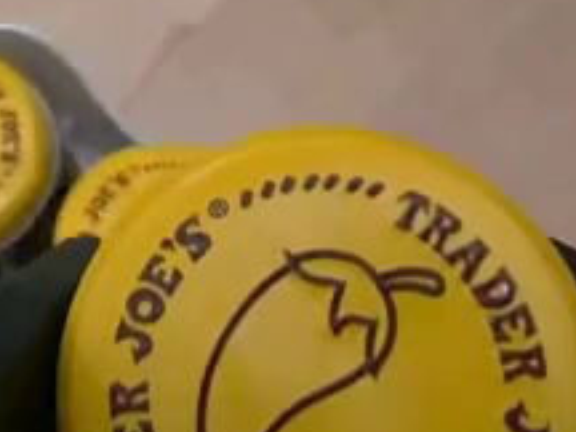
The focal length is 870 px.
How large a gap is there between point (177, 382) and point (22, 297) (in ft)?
0.060

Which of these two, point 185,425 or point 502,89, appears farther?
point 502,89

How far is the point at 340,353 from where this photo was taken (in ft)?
0.251

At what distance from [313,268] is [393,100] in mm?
249

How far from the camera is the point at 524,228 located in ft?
0.262

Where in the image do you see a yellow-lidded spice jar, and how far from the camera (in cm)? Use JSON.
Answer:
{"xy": [326, 366], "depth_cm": 7.6}

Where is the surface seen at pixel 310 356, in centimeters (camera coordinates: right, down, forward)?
(0.2, 1.2, 7.7)

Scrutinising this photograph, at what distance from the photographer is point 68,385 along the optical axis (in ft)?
0.254

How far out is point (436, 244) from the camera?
0.079 meters

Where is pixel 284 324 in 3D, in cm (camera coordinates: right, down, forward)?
(-0.1, 0.9, 7.7)

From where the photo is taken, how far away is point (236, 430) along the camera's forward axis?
7.5 cm

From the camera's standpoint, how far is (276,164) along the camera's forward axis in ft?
0.264

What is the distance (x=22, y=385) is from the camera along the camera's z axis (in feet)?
0.245

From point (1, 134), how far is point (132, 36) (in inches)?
5.27

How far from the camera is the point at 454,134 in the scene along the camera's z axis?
0.321 m

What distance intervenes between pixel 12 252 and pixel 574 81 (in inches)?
8.84

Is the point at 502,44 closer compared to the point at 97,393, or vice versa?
the point at 97,393
